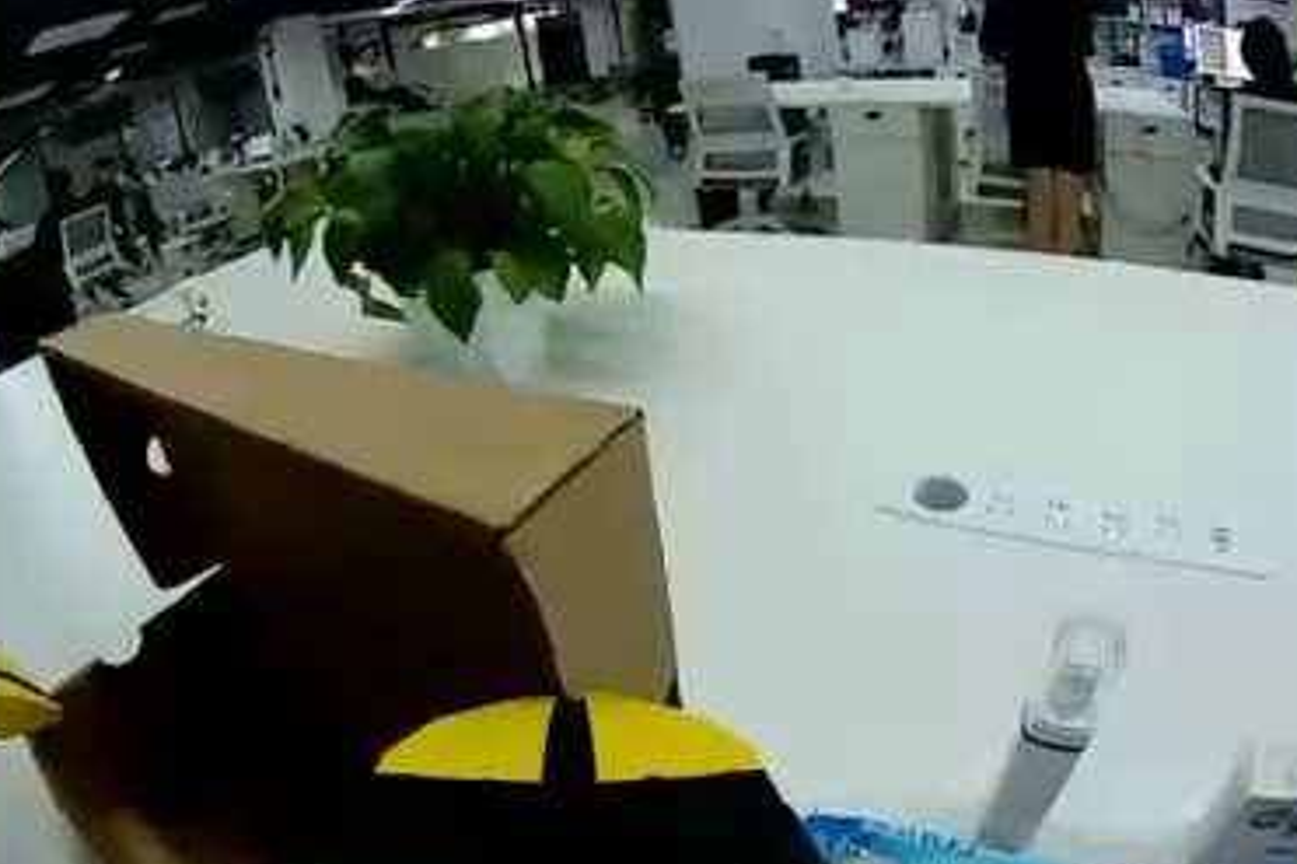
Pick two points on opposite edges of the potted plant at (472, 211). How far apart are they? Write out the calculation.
Real span ≈ 25.3 cm
Opposite edges: (412, 324), (536, 93)
Span in the image = √((536 - 412)² + (324 - 93)²) = 262 px
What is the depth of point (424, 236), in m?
0.619
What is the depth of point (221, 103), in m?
5.819
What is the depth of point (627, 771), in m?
0.087
